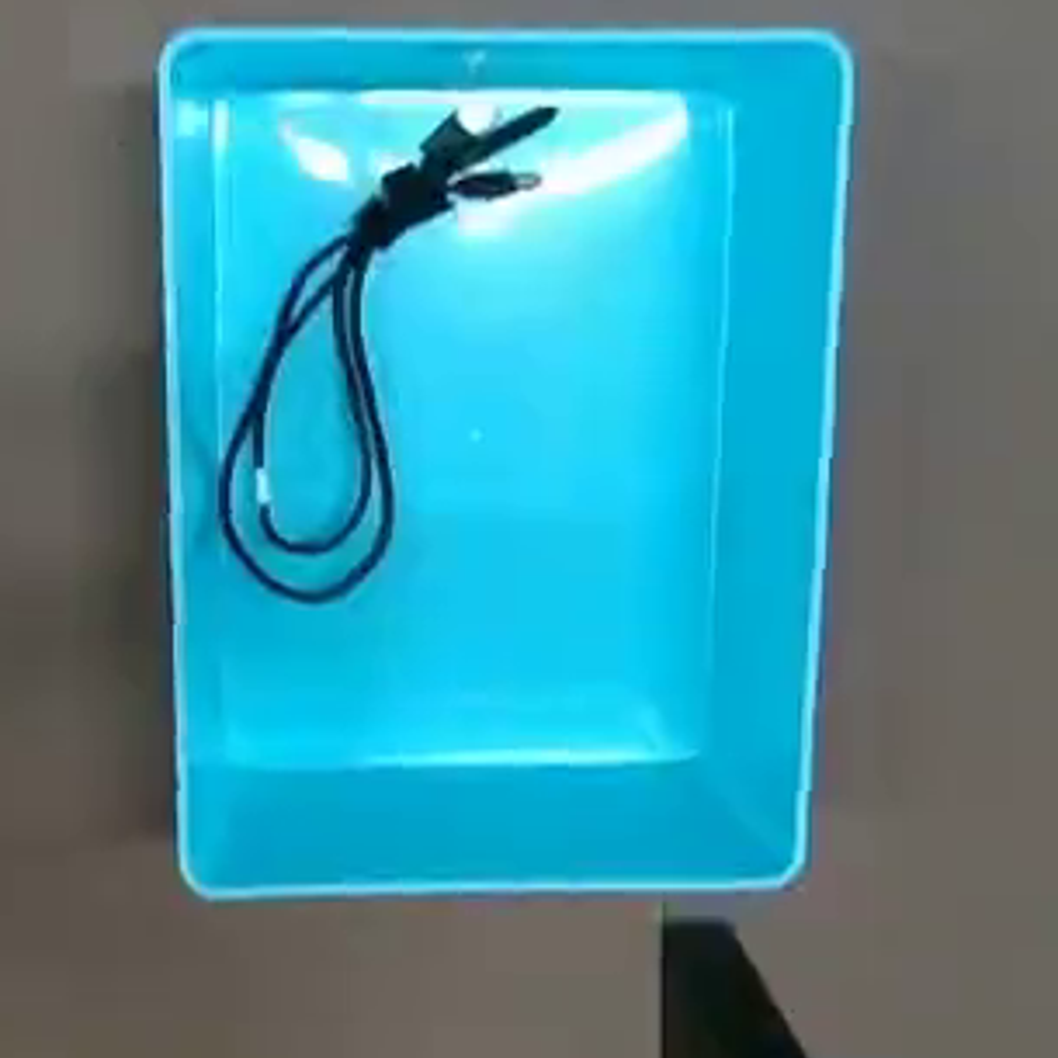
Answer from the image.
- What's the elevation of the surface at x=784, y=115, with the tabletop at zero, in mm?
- 42 millimetres
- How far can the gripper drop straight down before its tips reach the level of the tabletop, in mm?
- 429 millimetres
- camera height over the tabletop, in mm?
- 573 millimetres
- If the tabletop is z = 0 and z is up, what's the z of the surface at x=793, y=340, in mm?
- 59 millimetres
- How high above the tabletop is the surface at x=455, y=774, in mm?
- 15 millimetres
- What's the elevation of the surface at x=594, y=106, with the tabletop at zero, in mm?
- 0 millimetres
